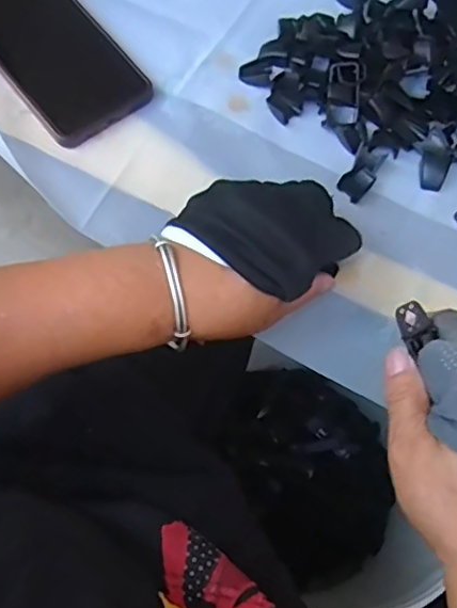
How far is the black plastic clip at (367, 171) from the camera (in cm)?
42.6
